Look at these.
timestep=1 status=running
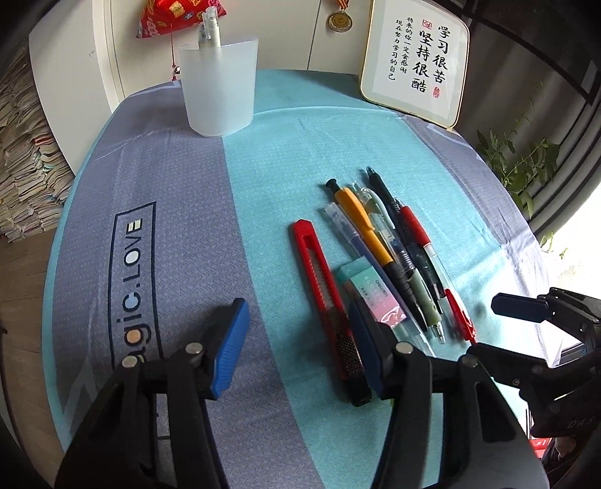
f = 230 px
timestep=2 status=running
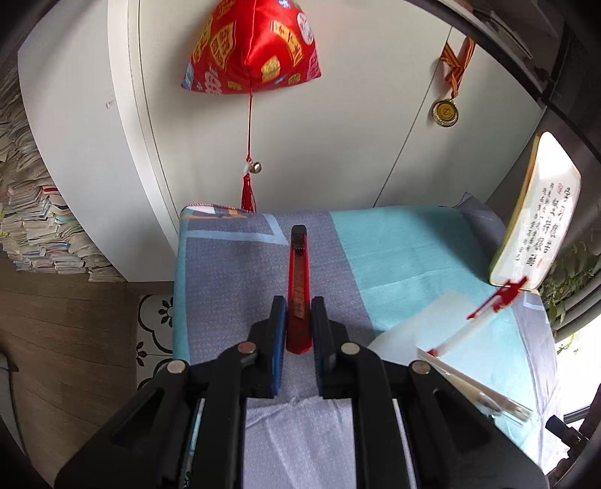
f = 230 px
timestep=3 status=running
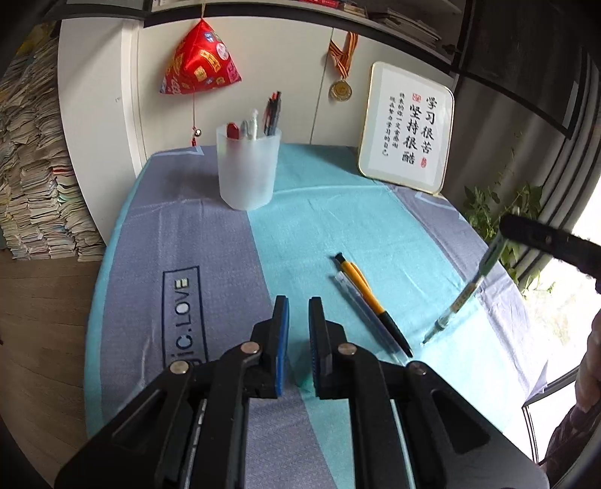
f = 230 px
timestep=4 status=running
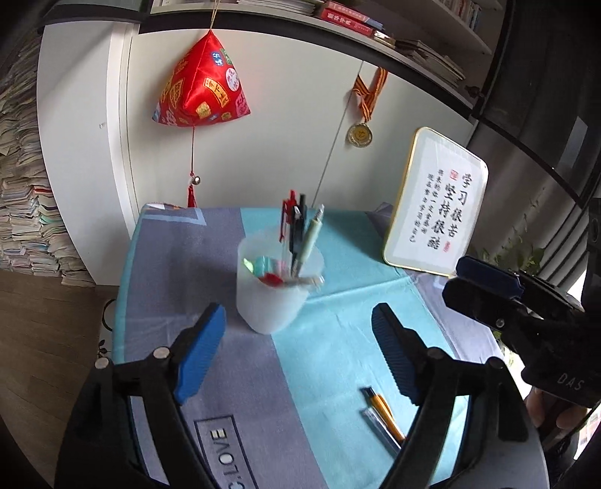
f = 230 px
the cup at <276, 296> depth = 183 mm
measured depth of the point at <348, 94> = 459 mm
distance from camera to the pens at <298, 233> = 209 mm
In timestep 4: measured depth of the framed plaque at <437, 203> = 341 mm
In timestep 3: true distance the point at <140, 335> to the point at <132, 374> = 37 mm
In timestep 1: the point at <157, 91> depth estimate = 257 mm
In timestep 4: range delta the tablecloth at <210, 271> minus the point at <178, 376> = 213 mm
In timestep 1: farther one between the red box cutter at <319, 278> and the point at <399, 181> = The point at <399, 181>
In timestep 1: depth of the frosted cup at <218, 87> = 159 mm
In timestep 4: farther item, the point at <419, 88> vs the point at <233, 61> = The point at <419, 88>
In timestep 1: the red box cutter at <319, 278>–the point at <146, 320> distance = 110 mm
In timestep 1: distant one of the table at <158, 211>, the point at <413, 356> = The table at <158, 211>
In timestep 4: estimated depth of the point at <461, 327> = 310 mm
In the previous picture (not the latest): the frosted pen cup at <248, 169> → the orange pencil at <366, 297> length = 184 mm
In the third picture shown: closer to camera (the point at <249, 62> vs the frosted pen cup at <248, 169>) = The frosted pen cup at <248, 169>
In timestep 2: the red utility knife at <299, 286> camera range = 132 mm
